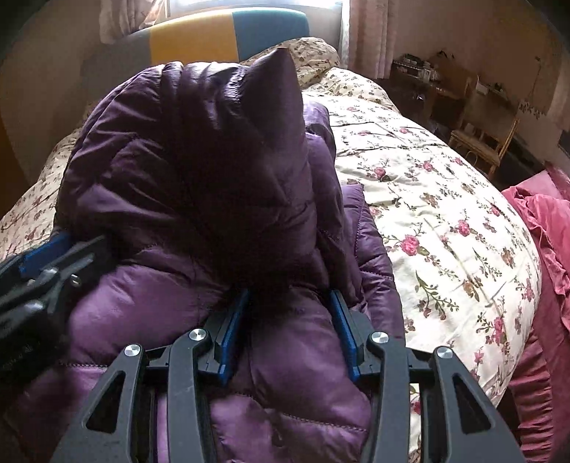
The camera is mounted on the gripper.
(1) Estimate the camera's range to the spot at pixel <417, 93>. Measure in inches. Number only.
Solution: 43
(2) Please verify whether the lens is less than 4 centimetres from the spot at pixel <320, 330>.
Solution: no
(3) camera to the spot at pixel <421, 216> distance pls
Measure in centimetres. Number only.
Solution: 20
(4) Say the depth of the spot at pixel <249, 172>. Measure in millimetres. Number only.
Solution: 86
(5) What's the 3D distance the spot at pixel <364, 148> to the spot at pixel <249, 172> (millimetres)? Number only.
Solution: 255
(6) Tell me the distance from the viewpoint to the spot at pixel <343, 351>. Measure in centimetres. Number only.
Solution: 8
